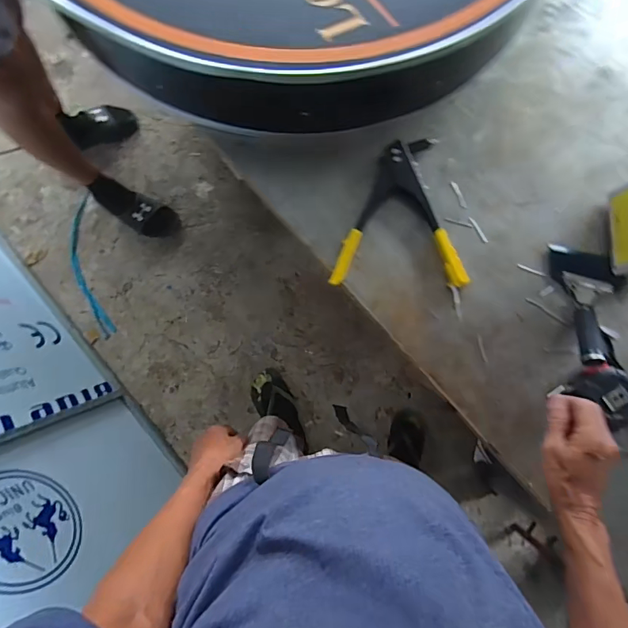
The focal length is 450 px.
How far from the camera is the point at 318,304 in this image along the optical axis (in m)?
1.410

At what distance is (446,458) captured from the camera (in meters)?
1.331

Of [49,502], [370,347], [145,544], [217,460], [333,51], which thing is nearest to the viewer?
[145,544]

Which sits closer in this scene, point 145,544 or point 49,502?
point 145,544

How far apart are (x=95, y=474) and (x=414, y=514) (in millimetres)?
975

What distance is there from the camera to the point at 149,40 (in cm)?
54.0

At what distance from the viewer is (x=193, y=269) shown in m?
1.471

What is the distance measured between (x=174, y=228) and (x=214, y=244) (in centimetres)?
13.7

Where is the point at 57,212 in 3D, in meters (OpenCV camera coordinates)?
(-0.806, -0.321, 1.440)

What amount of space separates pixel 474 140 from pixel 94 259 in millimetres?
1218

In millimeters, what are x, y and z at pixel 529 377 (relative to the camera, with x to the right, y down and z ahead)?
(317, 92, 645)

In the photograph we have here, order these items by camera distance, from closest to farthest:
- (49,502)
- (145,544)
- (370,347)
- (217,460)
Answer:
(145,544)
(217,460)
(49,502)
(370,347)

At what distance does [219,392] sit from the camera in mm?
1377

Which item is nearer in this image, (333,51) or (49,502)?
(333,51)

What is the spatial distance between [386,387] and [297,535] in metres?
1.049

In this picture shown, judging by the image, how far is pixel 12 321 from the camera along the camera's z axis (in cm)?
125.5

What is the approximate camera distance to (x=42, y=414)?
114.2cm

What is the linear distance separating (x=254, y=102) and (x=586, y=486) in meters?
0.738

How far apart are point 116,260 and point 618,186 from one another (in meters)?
1.350

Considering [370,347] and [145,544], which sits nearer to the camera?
[145,544]

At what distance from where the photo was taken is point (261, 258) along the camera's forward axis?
145.7 centimetres

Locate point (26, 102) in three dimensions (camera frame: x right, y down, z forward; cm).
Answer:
(-63.7, -47.2, 100.9)

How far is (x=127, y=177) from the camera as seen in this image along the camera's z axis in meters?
1.465
